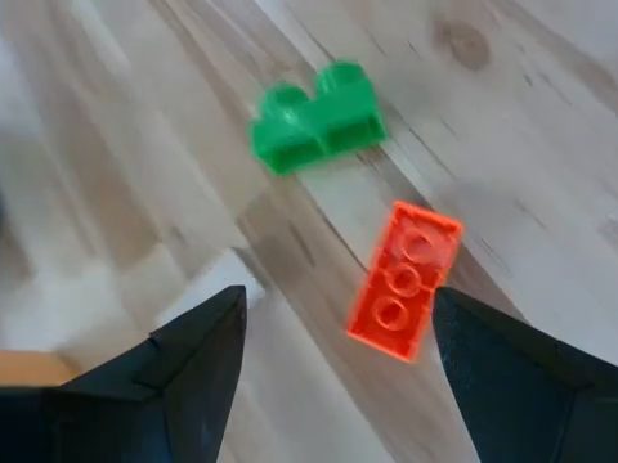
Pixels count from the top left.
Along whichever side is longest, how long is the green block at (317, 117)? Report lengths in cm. roughly 6 cm
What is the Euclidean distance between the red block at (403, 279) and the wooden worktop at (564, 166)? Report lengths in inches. roughly 4 in
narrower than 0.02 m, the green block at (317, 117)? no
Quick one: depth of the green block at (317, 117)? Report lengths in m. roughly 0.20 m
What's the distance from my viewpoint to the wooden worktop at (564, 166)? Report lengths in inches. roughly 7 in
